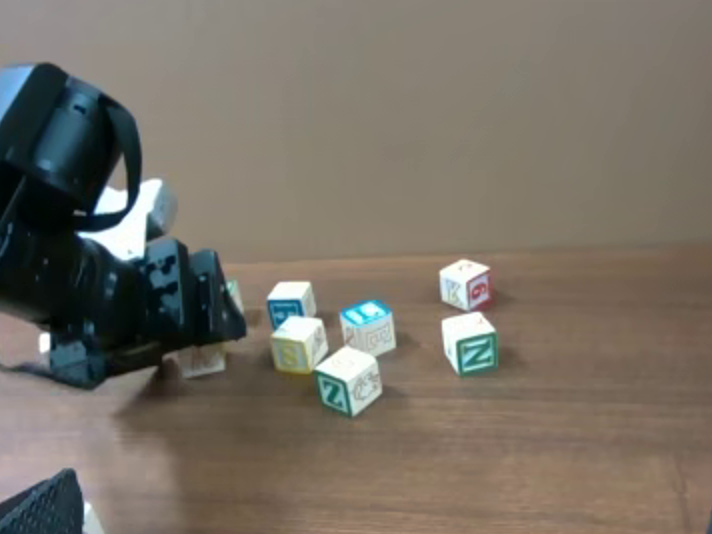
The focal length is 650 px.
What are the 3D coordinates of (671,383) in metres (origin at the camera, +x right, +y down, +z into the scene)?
(0.202, 0.074, 0.402)

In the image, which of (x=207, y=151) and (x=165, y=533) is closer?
(x=165, y=533)

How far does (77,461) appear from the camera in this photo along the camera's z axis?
0.422 meters

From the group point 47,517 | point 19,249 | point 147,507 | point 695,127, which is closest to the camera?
point 47,517

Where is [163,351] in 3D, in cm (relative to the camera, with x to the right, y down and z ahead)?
(-12.2, 5.4, 42.0)

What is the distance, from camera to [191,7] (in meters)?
0.593

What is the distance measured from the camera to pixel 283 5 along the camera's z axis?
0.575m

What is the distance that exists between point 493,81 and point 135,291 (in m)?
0.350

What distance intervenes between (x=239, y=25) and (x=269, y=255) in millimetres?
227

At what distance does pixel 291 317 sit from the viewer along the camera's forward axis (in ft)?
1.728

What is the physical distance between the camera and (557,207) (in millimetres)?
600

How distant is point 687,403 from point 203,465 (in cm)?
29.7

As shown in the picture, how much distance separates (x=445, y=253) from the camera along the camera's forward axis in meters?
0.640

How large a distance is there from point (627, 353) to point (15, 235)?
15.00 inches

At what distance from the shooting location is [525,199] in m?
0.603

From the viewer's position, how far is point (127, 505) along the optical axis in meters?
0.377

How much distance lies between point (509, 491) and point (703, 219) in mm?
371

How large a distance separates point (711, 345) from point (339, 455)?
0.871 ft

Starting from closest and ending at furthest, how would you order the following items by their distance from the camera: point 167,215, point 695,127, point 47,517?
1. point 47,517
2. point 167,215
3. point 695,127

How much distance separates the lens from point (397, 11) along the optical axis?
557 millimetres

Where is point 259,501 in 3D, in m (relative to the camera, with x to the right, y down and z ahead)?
(-0.053, 0.131, 0.364)

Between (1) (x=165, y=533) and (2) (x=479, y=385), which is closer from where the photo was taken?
(1) (x=165, y=533)
